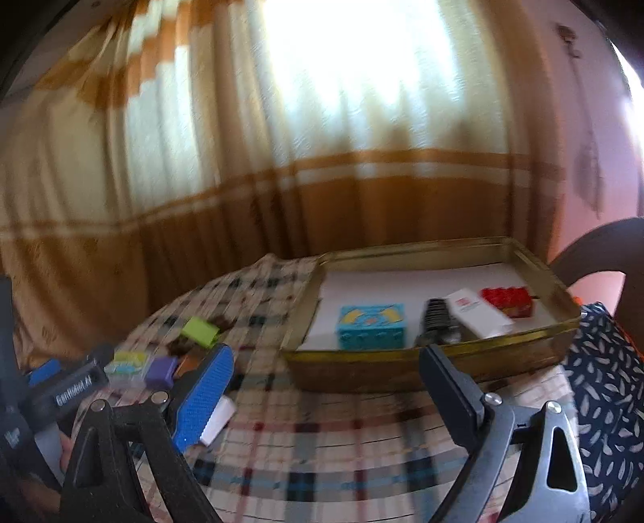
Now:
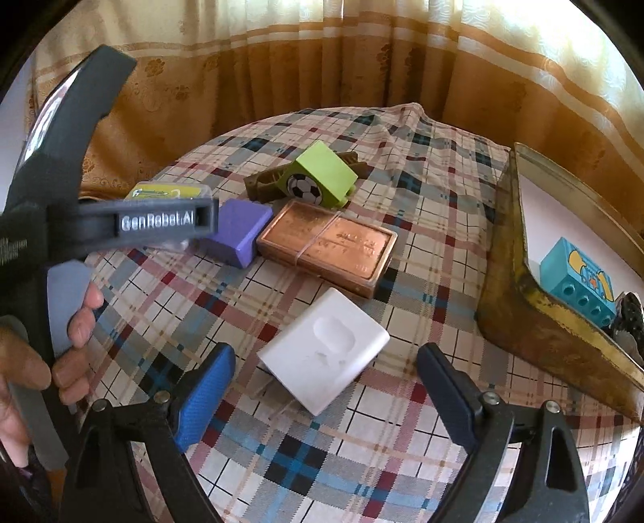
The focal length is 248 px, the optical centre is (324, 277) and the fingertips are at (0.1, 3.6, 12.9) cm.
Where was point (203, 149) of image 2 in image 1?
[140, 328]
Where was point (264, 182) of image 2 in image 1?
[175, 345]
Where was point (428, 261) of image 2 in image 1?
[263, 363]
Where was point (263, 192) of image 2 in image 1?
[175, 350]
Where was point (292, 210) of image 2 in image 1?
[189, 356]
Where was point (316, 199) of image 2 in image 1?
[198, 348]
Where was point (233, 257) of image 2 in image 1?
[165, 385]
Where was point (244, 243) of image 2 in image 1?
[167, 377]
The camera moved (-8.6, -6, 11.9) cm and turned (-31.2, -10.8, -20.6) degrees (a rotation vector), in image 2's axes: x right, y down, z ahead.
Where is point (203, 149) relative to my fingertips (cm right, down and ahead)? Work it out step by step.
In image 1: (140, 328)
Lens distortion: too large to triangulate
Estimated depth ≈ 22.6 cm
Right of the camera ≈ -13.5 cm
Down from the camera ≈ -14.3 cm
From the fingertips = (right, down, depth) - fingertips = (-13.5, -14.3, 22.6) - (0.1, 3.6, 12.9) = (-13.6, -17.9, 9.7) cm
Between the fingers? no
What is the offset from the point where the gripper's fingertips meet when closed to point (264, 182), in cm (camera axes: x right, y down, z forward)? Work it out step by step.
In image 1: (175, 345)
Lens distortion: too large to triangulate
Estimated depth ≈ 17.8 cm
Right of the camera ≈ -4.7 cm
Down from the camera ≈ -7.4 cm
From the fingertips = (right, down, depth) - fingertips = (-4.7, -7.4, 17.8) - (0.1, 3.6, 12.9) = (-4.8, -11.0, 4.9) cm
Between the fingers? no
